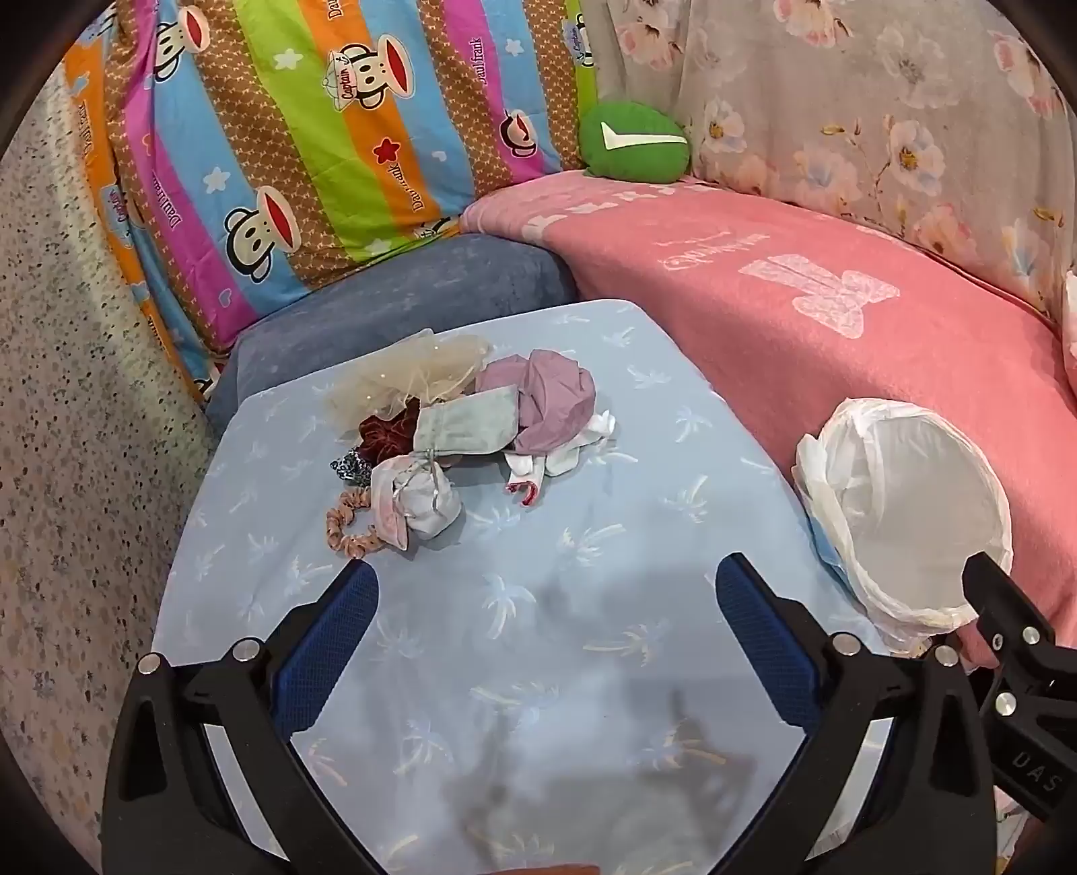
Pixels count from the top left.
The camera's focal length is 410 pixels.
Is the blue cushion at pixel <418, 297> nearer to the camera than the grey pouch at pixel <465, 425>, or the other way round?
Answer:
grey pouch
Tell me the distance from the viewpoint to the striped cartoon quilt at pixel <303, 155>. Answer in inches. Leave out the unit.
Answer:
25.3
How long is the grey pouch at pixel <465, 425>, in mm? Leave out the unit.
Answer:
91
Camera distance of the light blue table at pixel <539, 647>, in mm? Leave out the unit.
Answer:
256
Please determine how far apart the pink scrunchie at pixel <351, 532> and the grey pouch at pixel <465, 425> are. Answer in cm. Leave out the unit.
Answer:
14.9
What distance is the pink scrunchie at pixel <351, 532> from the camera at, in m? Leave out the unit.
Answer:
0.346
